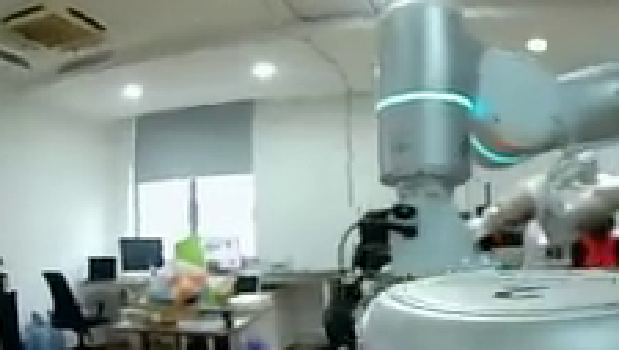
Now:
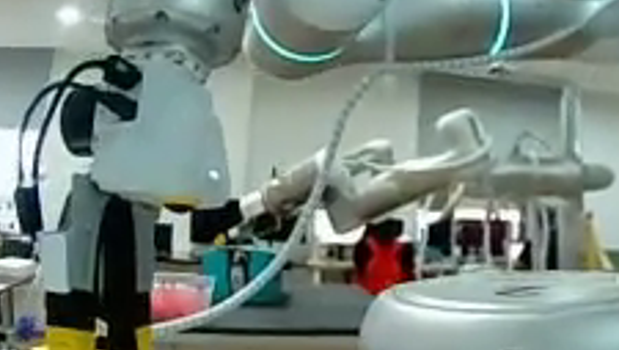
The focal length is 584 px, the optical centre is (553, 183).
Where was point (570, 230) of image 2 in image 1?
out of view
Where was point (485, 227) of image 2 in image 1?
out of view
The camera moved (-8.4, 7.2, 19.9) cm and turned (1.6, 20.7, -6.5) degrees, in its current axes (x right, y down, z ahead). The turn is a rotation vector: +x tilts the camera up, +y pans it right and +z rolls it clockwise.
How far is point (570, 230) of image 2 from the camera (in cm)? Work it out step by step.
Match in image 1: out of view, so can't triangulate
Depth by eye: about 222.4 cm
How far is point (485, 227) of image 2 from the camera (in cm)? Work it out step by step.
Match in image 1: out of view, so can't triangulate
Depth by eye: about 465.1 cm
